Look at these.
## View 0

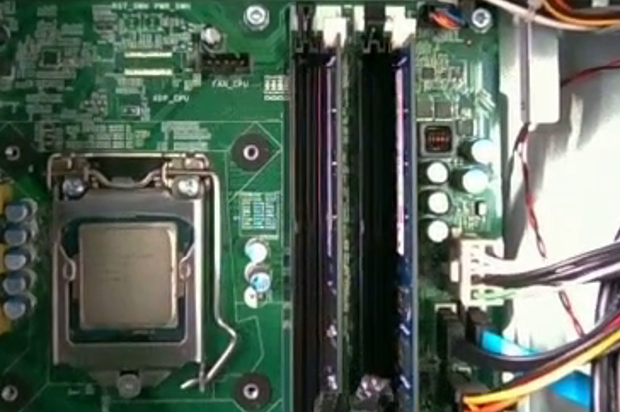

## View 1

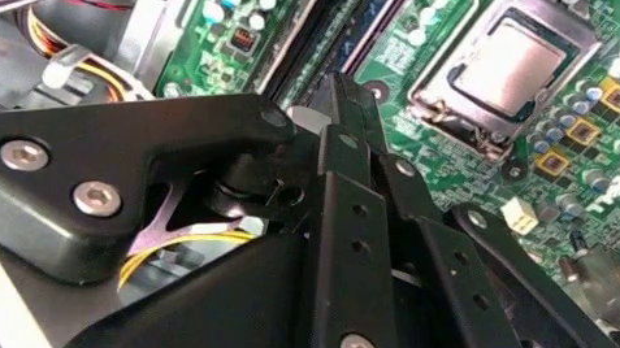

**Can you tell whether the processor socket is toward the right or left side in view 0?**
Left.

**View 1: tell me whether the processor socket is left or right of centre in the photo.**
Right.

